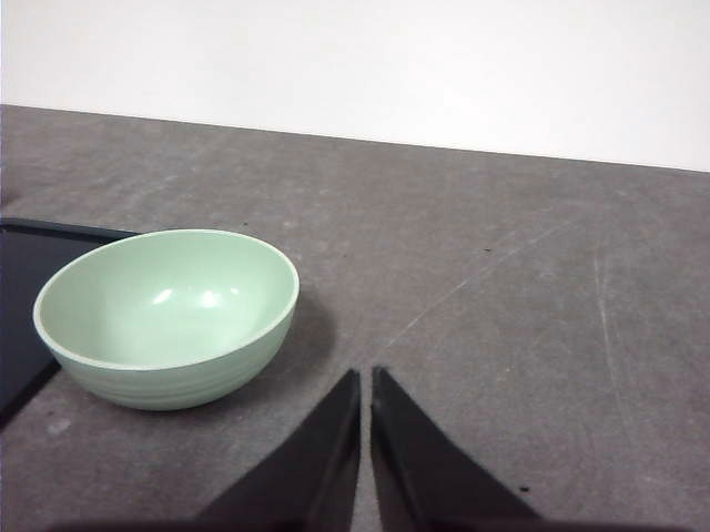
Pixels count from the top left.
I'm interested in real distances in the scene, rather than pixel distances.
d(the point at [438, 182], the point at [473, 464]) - 21 inches
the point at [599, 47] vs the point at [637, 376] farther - The point at [599, 47]
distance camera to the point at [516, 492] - 10 inches
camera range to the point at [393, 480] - 3 inches
